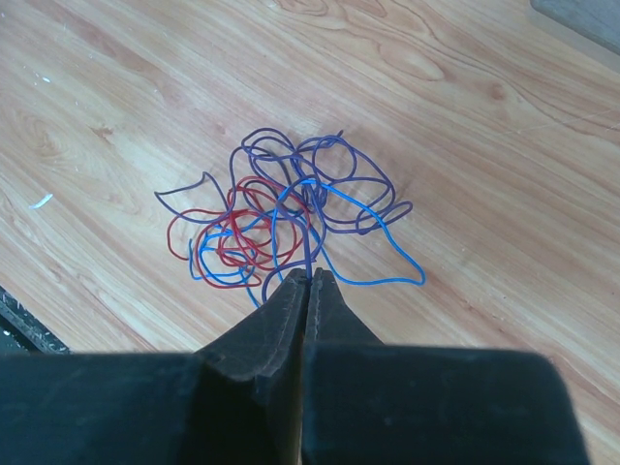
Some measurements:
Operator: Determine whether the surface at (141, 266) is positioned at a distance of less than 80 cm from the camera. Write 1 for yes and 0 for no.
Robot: 1
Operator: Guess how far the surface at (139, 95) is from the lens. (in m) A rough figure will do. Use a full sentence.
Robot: The camera is separated from the surface at (139, 95) by 0.32 m.
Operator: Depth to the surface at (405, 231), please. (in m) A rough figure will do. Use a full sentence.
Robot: Relative to the camera, the surface at (405, 231) sits at a depth of 0.26 m.
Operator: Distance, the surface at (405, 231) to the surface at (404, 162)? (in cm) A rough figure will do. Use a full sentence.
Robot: Measured point to point, the surface at (405, 231) and the surface at (404, 162) are 4 cm apart.
